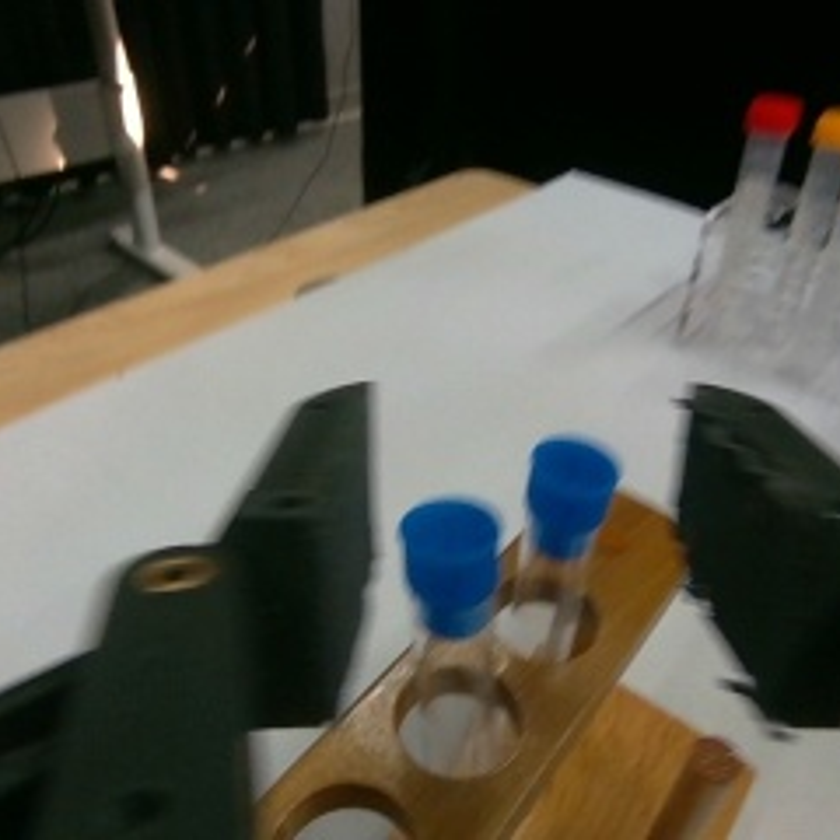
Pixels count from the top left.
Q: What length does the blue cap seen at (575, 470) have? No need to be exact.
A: 2 centimeters.
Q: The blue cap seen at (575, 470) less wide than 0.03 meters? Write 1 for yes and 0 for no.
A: 1
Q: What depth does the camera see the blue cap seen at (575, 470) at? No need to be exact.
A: 14 centimeters.
